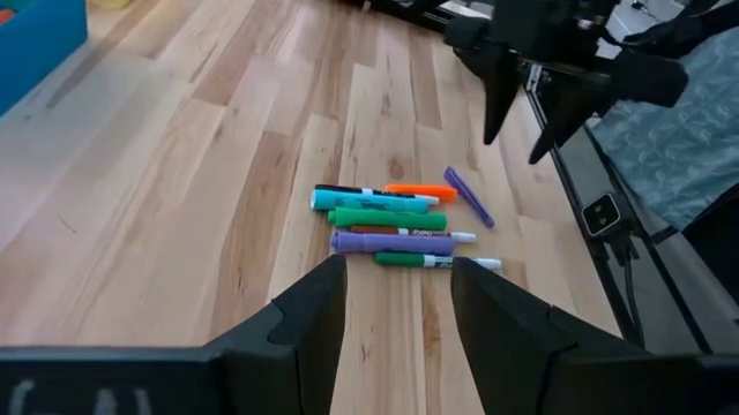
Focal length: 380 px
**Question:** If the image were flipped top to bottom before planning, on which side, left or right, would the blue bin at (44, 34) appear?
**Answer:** left

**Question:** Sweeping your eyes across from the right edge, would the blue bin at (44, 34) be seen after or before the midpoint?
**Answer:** after

